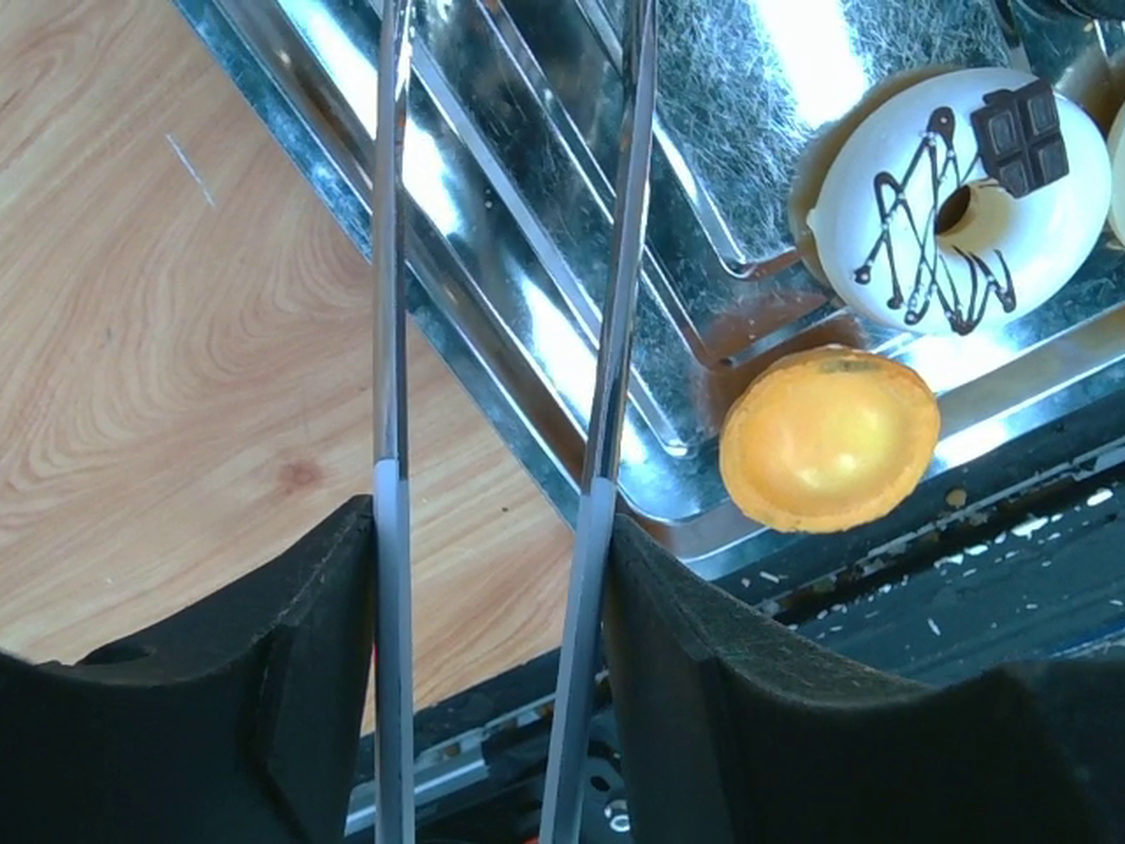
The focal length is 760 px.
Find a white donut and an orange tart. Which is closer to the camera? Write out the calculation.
White donut: at (951, 282), depth ≈ 19.2 cm
Orange tart: at (832, 421), depth ≈ 21.4 cm
Comparison: 19.2 < 21.4
Closer to the camera: white donut
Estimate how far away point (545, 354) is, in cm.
24.0
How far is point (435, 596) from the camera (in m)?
0.289
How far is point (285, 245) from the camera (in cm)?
22.7
